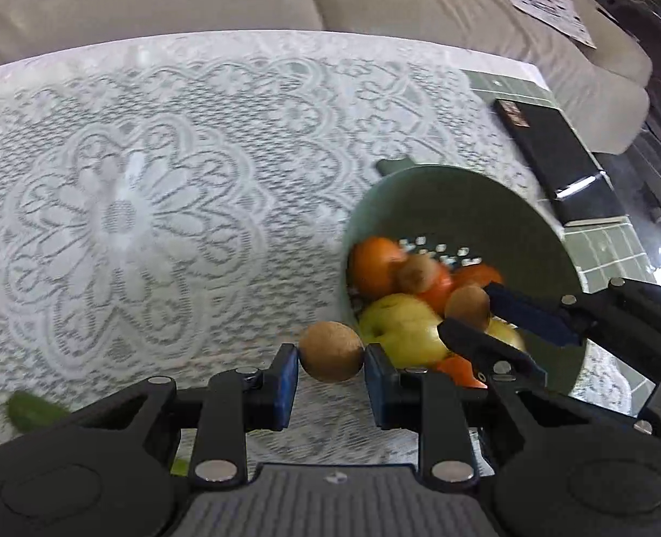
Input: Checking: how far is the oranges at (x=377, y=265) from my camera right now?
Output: 27.5 cm from the camera.
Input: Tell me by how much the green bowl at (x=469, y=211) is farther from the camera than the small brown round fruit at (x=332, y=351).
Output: That's about 16.9 cm.
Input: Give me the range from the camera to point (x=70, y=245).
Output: It's 28.1 cm away.
